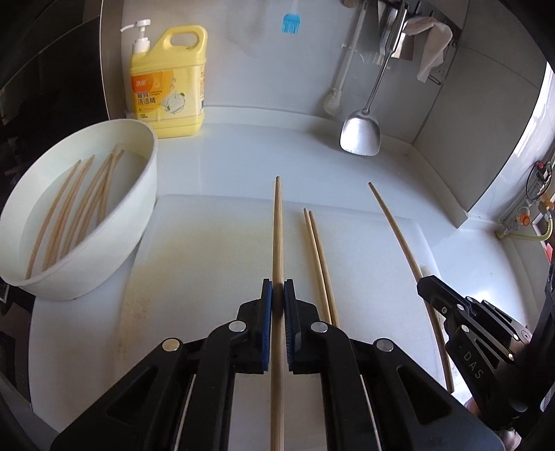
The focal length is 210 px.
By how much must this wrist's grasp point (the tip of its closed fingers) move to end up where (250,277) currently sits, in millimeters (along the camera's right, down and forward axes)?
(-26, 9, 71)

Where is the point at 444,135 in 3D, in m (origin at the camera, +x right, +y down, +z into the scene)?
(0.422, -0.245, 0.371)

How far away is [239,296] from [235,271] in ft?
0.088

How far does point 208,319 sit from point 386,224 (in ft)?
0.866

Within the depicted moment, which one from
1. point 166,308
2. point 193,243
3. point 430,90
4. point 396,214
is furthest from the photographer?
point 430,90

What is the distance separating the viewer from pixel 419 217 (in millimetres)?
335

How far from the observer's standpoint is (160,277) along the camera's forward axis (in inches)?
7.17

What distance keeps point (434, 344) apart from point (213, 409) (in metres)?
0.267

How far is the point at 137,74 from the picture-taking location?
223mm

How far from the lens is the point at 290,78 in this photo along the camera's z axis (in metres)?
0.355

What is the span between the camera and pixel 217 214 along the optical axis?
0.790 ft

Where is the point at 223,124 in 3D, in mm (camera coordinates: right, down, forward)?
(-116, -230, 404)

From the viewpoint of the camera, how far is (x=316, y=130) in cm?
44.2

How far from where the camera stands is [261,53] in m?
0.305

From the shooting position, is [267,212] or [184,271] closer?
[184,271]

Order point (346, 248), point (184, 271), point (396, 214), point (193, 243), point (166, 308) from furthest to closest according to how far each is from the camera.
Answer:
1. point (396, 214)
2. point (346, 248)
3. point (193, 243)
4. point (184, 271)
5. point (166, 308)

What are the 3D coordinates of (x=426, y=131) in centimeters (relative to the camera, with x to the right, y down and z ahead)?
(40.8, -27.7, 43.0)

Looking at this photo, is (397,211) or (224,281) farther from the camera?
(397,211)

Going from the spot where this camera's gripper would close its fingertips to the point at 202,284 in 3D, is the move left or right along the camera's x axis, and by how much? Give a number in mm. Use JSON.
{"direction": "left", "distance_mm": 71}

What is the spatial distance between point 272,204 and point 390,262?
16.9 centimetres

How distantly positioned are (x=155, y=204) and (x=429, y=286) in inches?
12.15

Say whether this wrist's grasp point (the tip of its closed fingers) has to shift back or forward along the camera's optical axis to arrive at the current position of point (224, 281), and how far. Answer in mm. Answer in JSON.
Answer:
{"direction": "forward", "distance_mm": 63}

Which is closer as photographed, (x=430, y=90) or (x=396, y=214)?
(x=396, y=214)

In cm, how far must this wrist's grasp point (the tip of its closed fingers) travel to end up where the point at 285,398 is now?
10.3

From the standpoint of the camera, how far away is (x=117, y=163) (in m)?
0.250

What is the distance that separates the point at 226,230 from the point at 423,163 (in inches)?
20.82

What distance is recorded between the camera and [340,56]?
312mm
